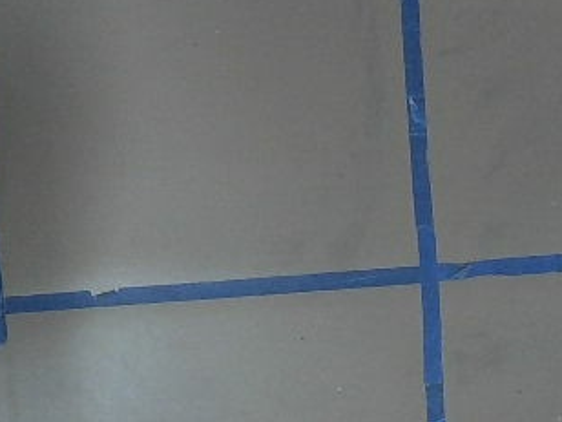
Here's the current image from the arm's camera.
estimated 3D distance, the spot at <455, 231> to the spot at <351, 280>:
64 millimeters
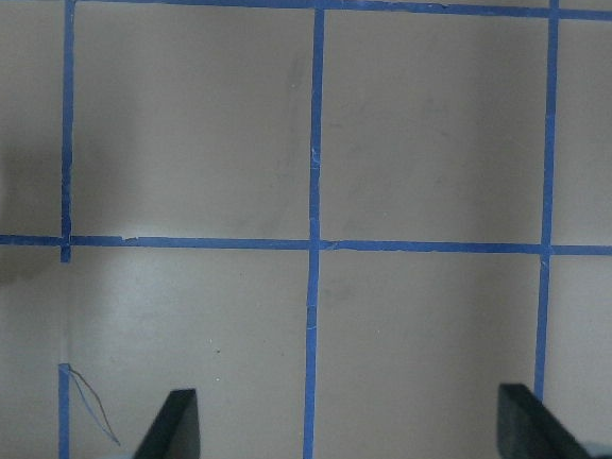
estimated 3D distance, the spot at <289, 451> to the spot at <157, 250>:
246 millimeters
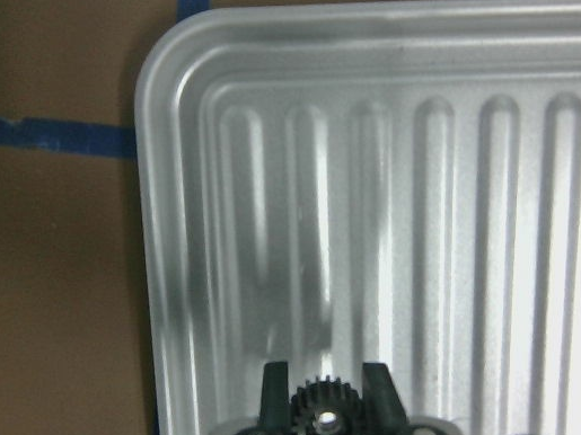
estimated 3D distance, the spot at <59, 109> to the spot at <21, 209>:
35 millimeters
